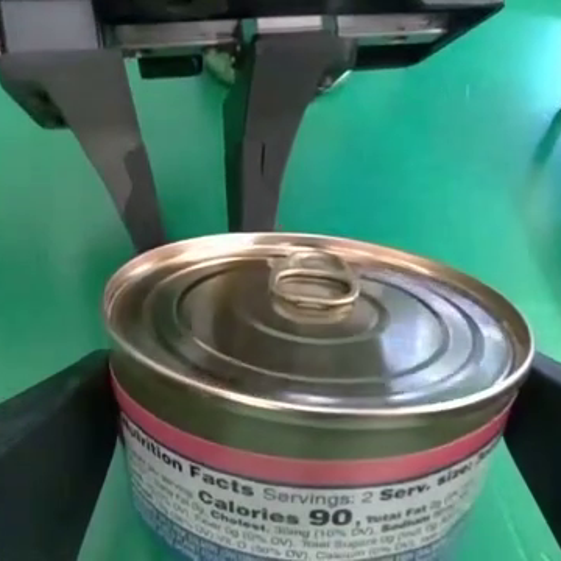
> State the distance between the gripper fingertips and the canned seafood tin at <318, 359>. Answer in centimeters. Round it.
I'd put it at 3 cm.
